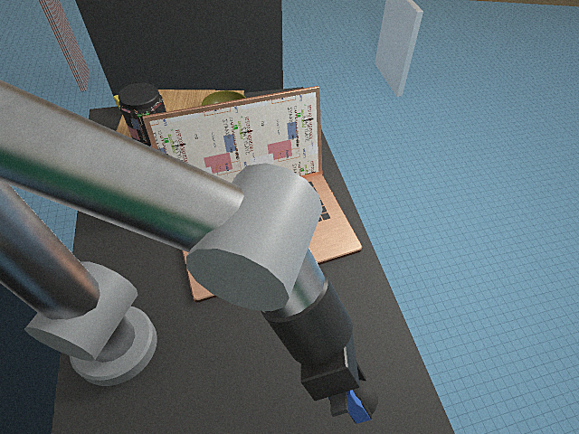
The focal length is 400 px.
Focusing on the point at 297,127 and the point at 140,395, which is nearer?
the point at 140,395

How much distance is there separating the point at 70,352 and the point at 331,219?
489 millimetres

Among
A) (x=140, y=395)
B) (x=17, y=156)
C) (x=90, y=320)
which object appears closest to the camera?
(x=17, y=156)

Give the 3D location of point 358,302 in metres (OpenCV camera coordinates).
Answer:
(0.126, 0.154, 0.708)

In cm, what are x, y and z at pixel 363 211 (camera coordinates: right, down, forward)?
(37.5, -3.1, 198.0)

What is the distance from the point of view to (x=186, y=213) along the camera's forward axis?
31.5cm

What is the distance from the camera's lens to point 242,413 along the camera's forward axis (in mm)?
598

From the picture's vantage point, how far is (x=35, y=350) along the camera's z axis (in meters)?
1.223

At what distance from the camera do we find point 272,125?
2.589ft

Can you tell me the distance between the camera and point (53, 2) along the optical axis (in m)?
2.290

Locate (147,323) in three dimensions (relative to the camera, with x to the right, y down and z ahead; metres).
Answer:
(-0.222, 0.168, 0.653)

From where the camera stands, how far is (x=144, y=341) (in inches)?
24.97

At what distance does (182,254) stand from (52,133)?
1.638ft

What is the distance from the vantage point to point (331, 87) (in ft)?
8.743

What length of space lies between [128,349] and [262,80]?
1094 millimetres

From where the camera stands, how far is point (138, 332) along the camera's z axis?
0.644 metres

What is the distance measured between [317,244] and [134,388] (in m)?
0.385

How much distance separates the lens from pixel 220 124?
0.755 meters

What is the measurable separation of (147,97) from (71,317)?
518 millimetres

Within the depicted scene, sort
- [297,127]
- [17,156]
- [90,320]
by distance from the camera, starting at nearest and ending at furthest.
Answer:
[17,156], [90,320], [297,127]

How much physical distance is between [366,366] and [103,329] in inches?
15.35
